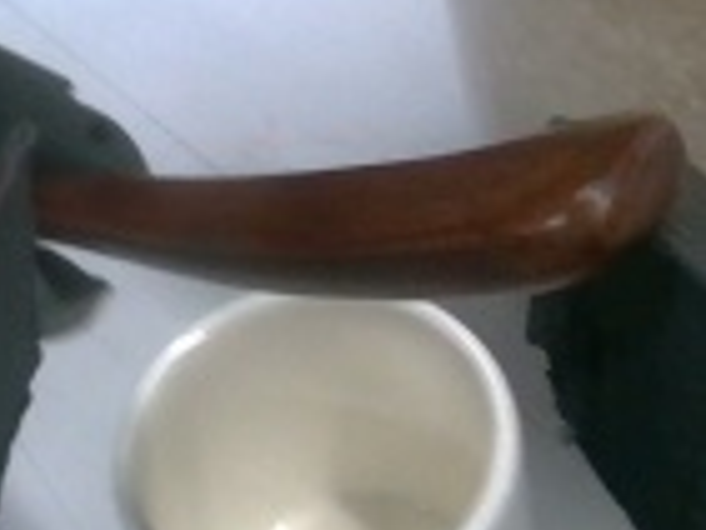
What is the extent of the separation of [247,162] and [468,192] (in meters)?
0.244

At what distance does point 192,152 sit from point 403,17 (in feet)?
0.279

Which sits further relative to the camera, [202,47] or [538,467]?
[202,47]

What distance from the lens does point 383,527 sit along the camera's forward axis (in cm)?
23.0

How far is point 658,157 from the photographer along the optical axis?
86mm

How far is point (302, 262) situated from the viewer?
0.091 metres

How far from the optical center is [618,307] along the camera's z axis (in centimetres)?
9.1

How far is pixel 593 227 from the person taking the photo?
0.269 ft

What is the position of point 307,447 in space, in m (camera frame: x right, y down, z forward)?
(-0.010, 0.035, 0.217)

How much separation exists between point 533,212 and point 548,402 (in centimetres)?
17.6

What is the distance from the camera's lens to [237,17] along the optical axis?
1.227 feet

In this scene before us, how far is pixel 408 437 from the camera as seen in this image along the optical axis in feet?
0.698

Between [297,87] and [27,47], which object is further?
[27,47]

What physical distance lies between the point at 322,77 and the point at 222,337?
17.1cm

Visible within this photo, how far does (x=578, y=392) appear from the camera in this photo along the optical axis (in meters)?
0.098

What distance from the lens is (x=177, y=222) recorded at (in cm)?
10.2

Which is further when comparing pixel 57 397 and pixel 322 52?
pixel 322 52

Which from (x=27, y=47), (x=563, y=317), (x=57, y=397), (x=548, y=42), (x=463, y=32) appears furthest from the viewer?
(x=27, y=47)

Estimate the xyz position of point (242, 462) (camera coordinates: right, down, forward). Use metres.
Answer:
(-0.021, 0.037, 0.207)

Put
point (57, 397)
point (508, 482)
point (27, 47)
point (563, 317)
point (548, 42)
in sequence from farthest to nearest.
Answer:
point (27, 47), point (57, 397), point (548, 42), point (508, 482), point (563, 317)

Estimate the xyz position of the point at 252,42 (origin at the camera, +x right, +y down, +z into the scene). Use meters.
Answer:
(-0.034, -0.076, 0.364)

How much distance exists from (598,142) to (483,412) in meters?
0.101

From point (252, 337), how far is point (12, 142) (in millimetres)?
103
